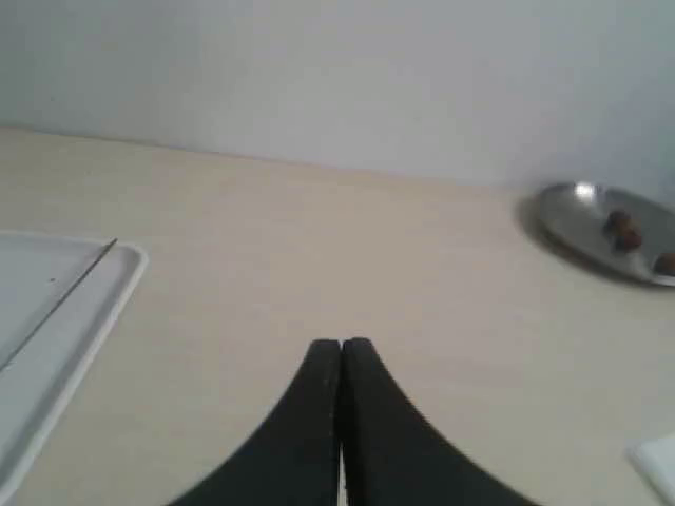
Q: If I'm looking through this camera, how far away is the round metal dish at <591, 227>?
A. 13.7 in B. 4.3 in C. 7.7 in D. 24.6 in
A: D
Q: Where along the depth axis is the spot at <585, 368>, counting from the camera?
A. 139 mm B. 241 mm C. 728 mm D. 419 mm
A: D
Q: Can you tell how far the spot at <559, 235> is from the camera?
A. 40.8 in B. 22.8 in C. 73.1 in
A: B
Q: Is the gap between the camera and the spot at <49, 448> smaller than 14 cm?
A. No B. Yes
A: A
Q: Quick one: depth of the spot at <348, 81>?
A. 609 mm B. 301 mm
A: A
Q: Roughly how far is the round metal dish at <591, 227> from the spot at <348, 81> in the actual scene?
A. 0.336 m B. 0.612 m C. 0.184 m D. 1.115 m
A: A
